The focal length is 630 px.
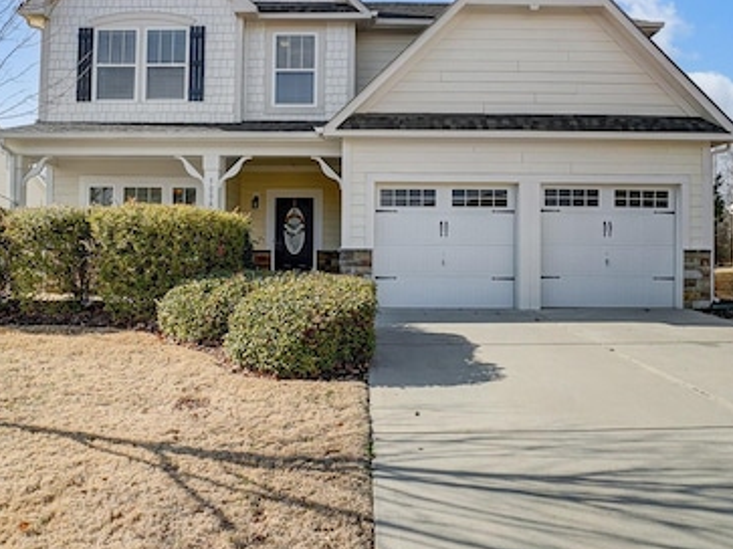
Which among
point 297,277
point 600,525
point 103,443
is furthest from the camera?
point 297,277

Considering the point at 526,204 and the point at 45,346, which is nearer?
the point at 45,346

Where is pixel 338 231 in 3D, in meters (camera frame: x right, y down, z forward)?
(-0.69, -1.08, 15.34)

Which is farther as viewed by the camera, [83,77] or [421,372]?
[83,77]

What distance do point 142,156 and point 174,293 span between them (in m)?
5.73

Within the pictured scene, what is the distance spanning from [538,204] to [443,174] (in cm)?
183

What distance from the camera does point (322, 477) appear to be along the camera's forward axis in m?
4.02

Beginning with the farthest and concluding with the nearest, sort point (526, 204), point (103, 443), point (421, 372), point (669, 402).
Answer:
point (526, 204)
point (421, 372)
point (669, 402)
point (103, 443)

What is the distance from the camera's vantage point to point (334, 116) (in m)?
12.6

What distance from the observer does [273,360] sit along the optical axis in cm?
639

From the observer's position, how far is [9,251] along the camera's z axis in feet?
30.8

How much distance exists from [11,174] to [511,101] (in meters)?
10.2

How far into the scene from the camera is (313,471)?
162 inches

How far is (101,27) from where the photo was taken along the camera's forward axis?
13.5 metres

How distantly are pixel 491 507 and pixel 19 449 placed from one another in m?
3.18

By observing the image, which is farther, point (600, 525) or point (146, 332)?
point (146, 332)

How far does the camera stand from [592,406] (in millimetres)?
5660

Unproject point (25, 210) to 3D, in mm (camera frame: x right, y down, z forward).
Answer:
(-5265, -996, 9668)

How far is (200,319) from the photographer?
7702 mm

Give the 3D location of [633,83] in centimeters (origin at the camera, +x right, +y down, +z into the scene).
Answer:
(514, -370, 1206)

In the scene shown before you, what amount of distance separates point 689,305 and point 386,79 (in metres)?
7.00

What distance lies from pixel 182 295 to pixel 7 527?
4898mm

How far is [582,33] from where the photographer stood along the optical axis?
1207cm
